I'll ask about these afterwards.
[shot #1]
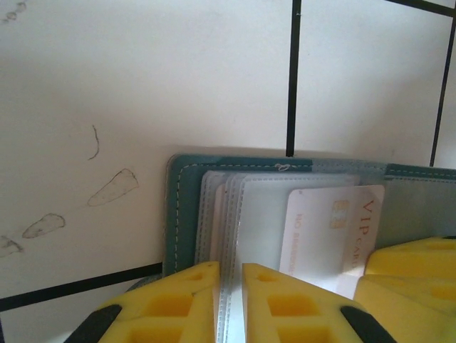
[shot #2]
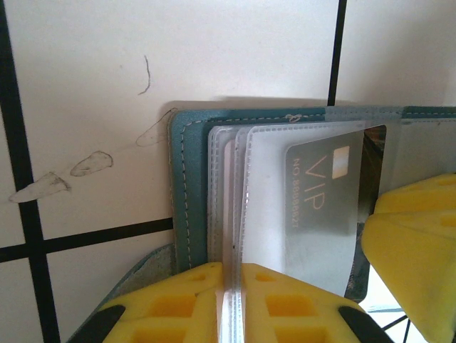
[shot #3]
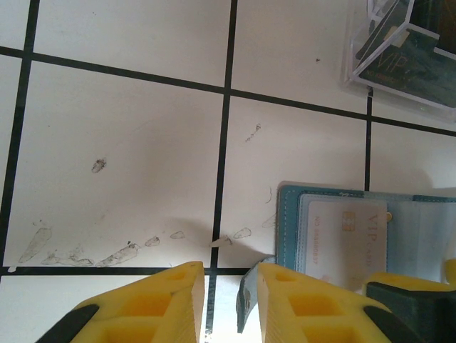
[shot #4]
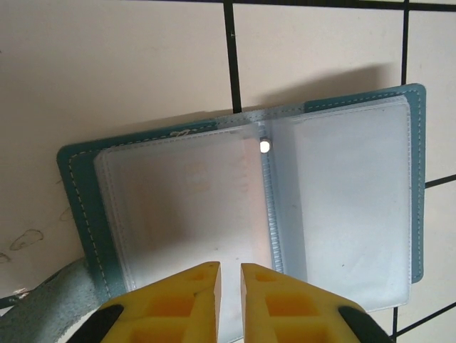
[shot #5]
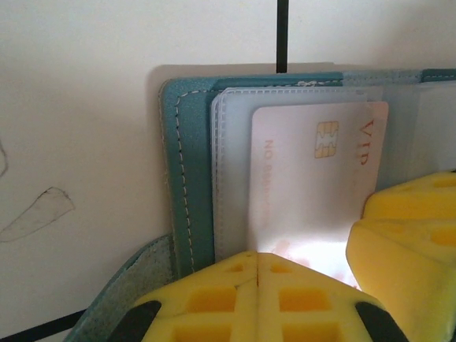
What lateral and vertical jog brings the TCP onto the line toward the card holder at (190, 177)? Left 17 millimetres; up 31 millimetres.
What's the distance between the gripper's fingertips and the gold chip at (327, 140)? About 45 millimetres.
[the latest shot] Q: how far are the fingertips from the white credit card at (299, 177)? About 30 millimetres.
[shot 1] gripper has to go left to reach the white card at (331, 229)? No.
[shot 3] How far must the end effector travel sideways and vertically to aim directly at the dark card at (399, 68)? Right 103 millimetres; up 54 millimetres.
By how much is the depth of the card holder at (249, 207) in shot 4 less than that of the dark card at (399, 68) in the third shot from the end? 52 millimetres.
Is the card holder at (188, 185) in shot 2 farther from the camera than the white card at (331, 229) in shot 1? No.
